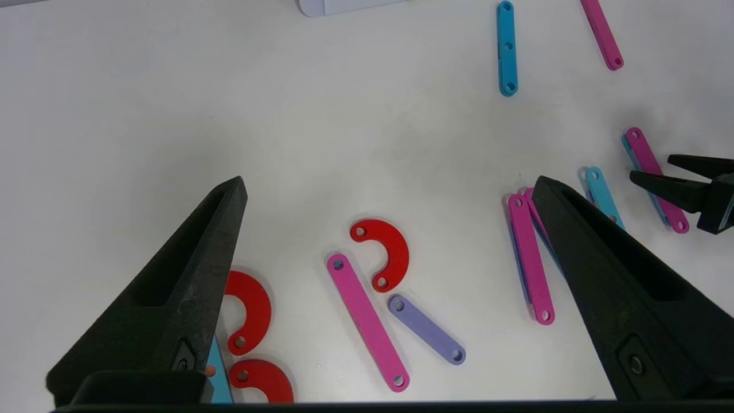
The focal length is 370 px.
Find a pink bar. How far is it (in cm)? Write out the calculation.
Location: (365, 319)
Edge pixels: (332, 255), (402, 390)
Size in pixels = √((402 − 332)² + (390 − 255)²) = 152 px
Real size ≈ 13.2 cm
Distance from the camera = focal length × real size ÷ size in pixels = 370 × 13.2 ÷ 152 = 32.1 cm
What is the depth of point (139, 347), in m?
0.066
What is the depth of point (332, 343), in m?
0.324
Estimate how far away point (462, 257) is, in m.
0.362
